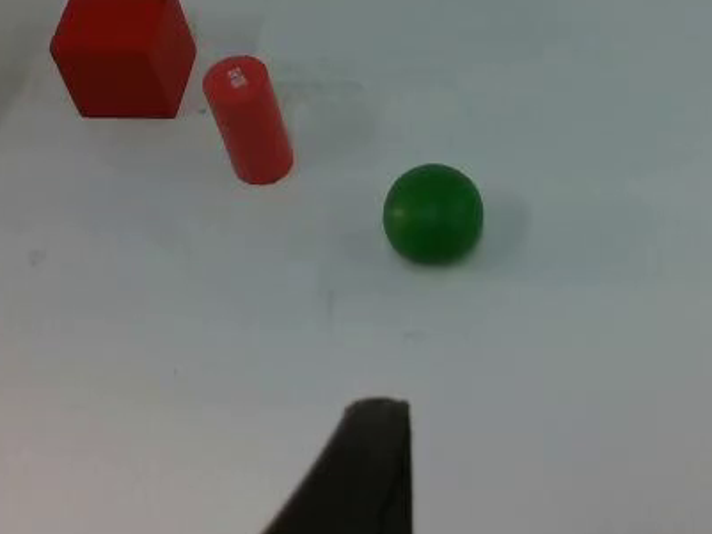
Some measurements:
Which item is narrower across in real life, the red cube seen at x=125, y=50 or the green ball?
The green ball.

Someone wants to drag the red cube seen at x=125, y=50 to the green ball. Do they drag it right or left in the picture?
Right.

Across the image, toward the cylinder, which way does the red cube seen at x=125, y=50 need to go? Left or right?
Right.

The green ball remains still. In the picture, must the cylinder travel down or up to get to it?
Down.

